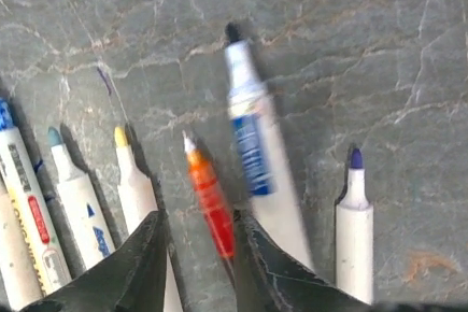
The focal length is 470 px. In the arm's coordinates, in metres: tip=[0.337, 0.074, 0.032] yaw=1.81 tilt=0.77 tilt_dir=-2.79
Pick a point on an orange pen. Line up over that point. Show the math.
Orange pen: at (209, 193)
Going straight down, the gripper lands at: (207, 204)
Offset right in the image ≈ 0.001 m
Offset up in the image ≈ 0.005 m
Image right, in the arm's axes = (cos(yaw), sin(yaw)) = (cos(1.81), sin(1.81)) = (-0.237, 0.972)
Image up, in the arm's axes = (-sin(yaw), cos(yaw)) = (-0.972, -0.237)
Move = offset right × image right + offset up × image up = 0.001 × (-0.237, 0.972) + 0.005 × (-0.972, -0.237) = (-0.005, 0.000) m
New position = tip + move = (0.337, 0.074) + (-0.005, 0.000) = (0.332, 0.074) m
Length of the move = √((-0.005)² + 0.000²) = 0.005 m
Already lined up (within 0.02 m)? 0.005 < 0.02, so yes
